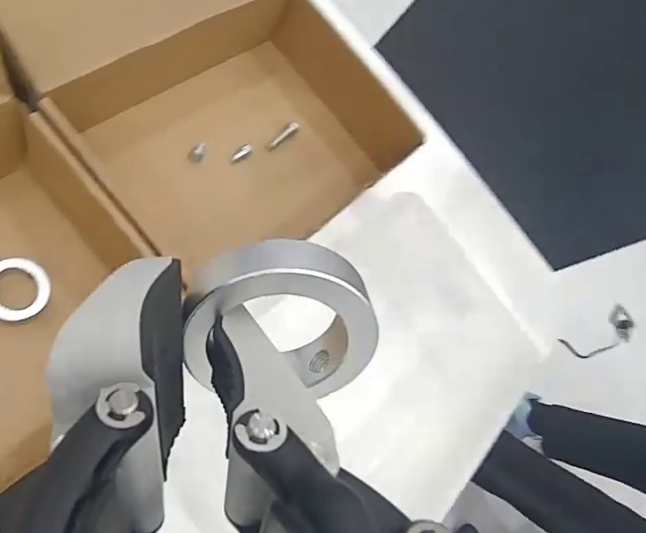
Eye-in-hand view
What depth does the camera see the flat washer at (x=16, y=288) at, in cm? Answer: About 32.5 cm.
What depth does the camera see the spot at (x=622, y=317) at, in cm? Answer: About 210.3 cm.
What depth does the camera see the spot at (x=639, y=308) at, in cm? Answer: About 220.5 cm.
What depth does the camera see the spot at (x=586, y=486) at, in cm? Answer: About 111.9 cm.
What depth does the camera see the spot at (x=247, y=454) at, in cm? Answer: About 8.5 cm.
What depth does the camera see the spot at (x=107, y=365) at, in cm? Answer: About 9.1 cm.
